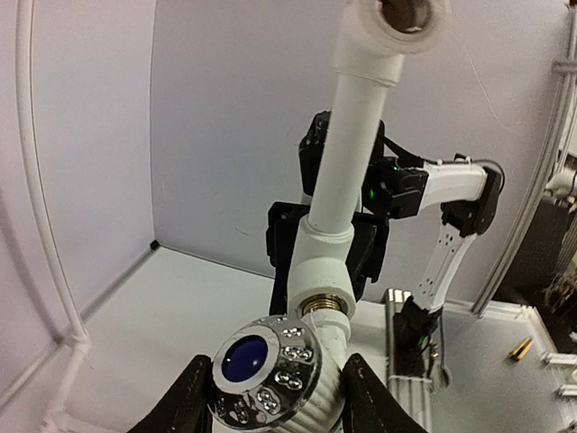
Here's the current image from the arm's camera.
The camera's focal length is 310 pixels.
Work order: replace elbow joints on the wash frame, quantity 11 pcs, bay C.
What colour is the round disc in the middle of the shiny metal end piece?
Dark blue

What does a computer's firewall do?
It monitors network traffic and blocks connections that its rules don't allow.

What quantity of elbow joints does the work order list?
11 pcs

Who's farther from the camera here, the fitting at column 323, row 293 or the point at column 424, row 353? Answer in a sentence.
The point at column 424, row 353 is further.

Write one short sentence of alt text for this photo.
A gripper's dark fingers hold a white pipe assembly with a shiny end piece, while a robot arm stands behind it.

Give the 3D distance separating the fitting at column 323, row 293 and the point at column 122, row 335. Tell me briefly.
Estimated: 61.9 cm.

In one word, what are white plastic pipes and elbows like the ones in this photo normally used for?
Plumbing

